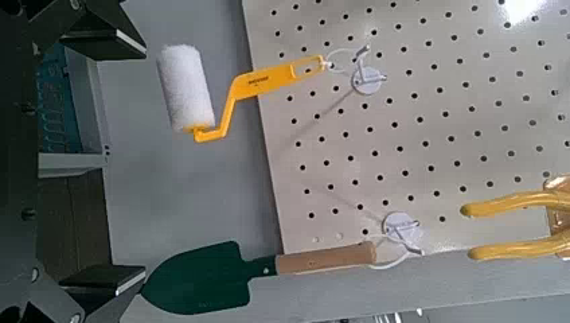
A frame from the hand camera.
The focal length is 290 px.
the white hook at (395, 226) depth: 32.9 cm
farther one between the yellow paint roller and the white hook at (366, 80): the white hook
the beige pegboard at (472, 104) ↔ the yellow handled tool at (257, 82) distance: 24.4 cm
